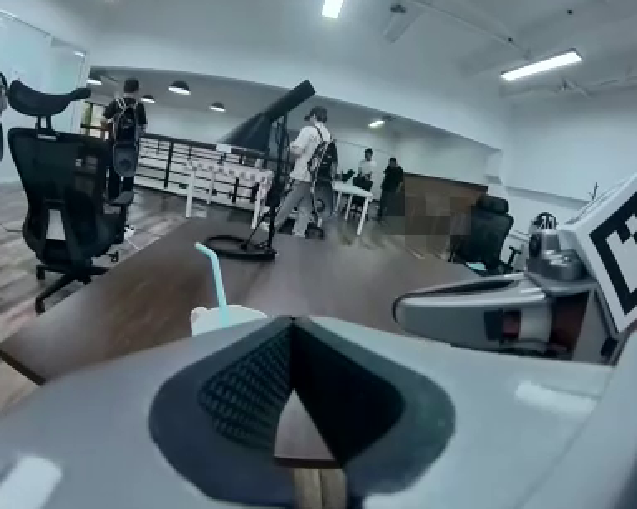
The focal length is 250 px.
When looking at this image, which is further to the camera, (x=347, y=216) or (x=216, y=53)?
(x=347, y=216)

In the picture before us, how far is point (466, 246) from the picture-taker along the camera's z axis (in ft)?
7.916

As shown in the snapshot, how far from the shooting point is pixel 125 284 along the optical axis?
1.313ft

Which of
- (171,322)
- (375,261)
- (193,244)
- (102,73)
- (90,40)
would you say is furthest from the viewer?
(102,73)

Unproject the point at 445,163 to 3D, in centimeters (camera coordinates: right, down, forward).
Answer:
(274.1, -181.5, 485.1)

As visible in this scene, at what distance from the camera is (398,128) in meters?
4.527

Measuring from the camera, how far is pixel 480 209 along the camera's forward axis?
7.721 ft

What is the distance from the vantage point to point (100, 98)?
3.259 metres

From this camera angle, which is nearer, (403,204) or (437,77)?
(437,77)

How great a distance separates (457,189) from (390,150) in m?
1.644

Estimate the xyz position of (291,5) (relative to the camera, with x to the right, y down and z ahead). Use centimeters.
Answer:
(-30.6, -358.8, 251.1)

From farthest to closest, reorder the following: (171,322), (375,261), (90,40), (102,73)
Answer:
(102,73) > (90,40) > (375,261) > (171,322)

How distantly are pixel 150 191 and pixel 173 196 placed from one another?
457 millimetres

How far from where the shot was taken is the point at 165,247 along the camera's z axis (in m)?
0.585

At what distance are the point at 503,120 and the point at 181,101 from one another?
6.258 metres

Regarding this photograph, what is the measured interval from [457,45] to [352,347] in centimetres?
467.5

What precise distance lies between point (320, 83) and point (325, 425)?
398.3 cm

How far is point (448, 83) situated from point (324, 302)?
4556 mm

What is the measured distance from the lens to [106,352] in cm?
26.2

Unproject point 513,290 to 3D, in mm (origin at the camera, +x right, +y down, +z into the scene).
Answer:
(131, 30, 154)

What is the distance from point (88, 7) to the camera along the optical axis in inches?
66.21

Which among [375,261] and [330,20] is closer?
[375,261]

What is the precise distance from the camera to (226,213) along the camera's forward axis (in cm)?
343.8
